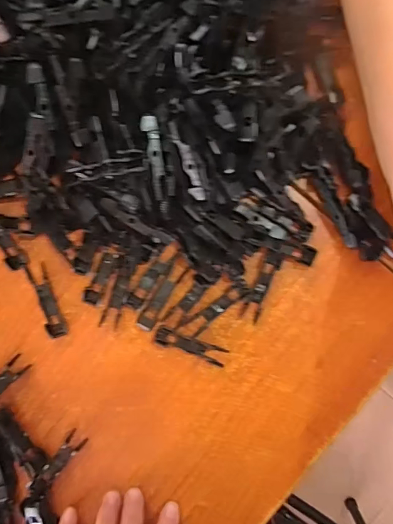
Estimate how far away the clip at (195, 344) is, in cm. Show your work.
Endpoints: (154, 338), (223, 364)
Real span ≈ 5.5 cm
Span in pixels = sqrt((223 - 154)^2 + (364 - 338)^2) = 74 px
Focal length ≈ 440 px
Depth = focal length * real span / span in pixels = 440 * 5.5 / 74 = 32.7 cm
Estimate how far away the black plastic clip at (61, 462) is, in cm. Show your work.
Endpoints: (76, 436), (28, 499)
Real span ≈ 5.9 cm
Span in pixels = sqrt((76 - 28)^2 + (499 - 436)^2) = 79 px
Depth = focal length * real span / span in pixels = 440 * 5.9 / 79 = 32.9 cm
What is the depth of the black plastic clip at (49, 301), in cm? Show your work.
Endpoints: (29, 263), (55, 338)
Real span ≈ 5.8 cm
Span in pixels = sqrt((55 - 29)^2 + (338 - 263)^2) = 79 px
Depth = focal length * real span / span in pixels = 440 * 5.8 / 79 = 32.3 cm
